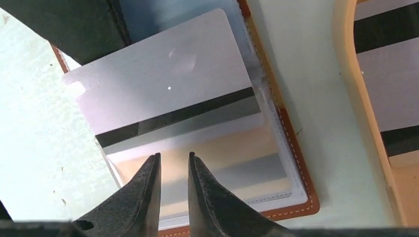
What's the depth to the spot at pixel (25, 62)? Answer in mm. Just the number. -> 179
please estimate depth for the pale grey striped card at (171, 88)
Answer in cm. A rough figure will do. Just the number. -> 15
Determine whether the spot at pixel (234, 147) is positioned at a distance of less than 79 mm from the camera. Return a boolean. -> false
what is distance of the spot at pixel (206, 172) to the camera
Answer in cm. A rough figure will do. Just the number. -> 12
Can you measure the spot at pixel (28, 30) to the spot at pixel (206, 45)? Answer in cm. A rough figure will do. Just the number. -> 11
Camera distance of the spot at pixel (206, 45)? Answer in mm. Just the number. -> 138
